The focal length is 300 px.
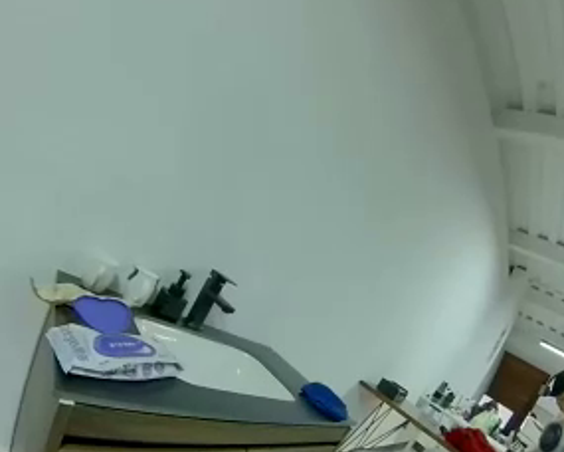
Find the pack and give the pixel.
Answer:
(117, 353)

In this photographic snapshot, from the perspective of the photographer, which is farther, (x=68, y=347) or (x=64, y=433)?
(x=68, y=347)

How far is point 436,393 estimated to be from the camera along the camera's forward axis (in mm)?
2612

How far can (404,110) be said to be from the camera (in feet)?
4.380

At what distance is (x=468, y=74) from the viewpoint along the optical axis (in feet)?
5.421

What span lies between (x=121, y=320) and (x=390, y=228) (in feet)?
4.186

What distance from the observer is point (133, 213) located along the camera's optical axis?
73.7cm

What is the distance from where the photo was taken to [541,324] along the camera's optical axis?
366.8 centimetres

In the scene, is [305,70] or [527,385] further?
[527,385]

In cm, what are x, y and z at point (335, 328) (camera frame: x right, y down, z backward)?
(26.0, 47.5, -134.8)

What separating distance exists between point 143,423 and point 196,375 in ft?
0.695

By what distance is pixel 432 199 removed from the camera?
64.74 inches

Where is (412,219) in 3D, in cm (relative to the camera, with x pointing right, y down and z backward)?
(68.9, -5.7, -155.4)

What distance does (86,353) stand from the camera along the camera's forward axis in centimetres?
33.8

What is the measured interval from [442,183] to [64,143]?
1774mm

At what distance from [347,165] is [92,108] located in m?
0.867

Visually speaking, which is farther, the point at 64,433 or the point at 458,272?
the point at 458,272

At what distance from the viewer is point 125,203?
72.0 centimetres
